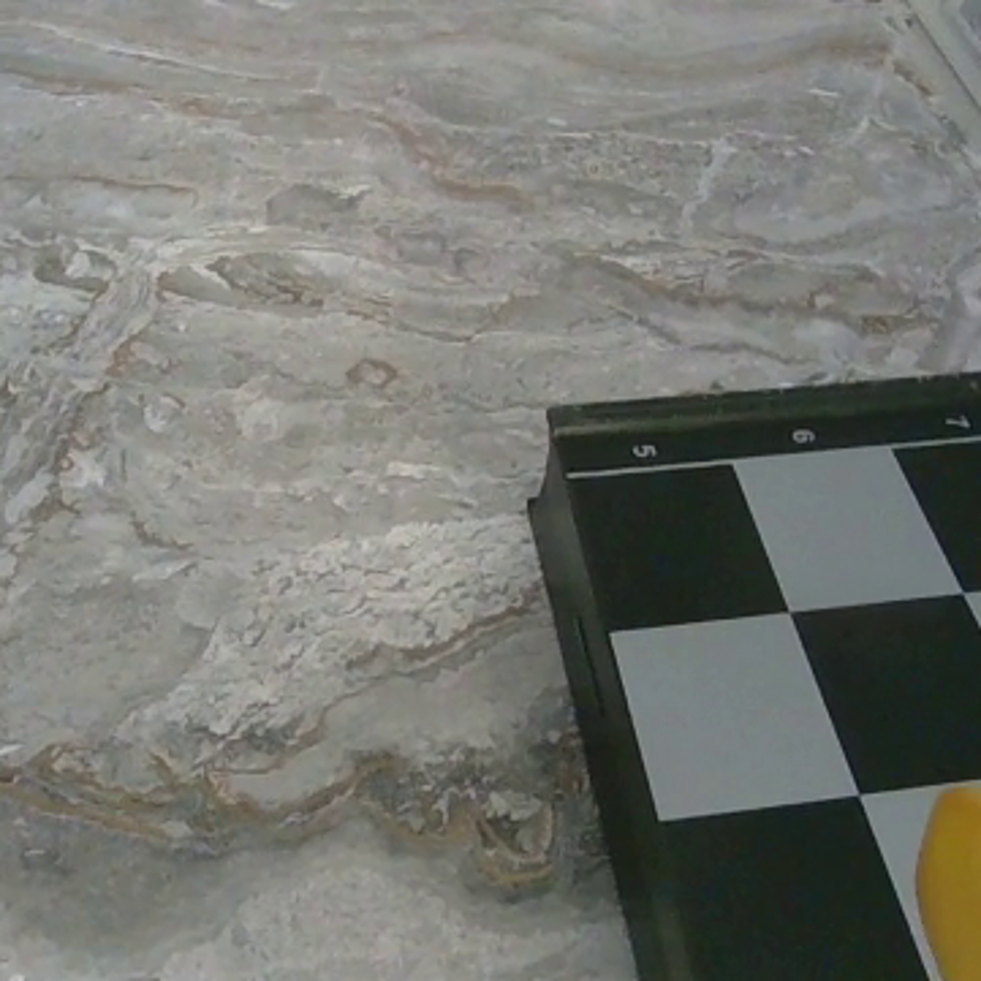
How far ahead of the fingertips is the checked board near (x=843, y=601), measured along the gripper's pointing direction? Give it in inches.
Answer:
about 4.8 in
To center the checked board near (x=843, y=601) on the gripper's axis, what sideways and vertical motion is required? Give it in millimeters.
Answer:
right by 96 mm and down by 55 mm
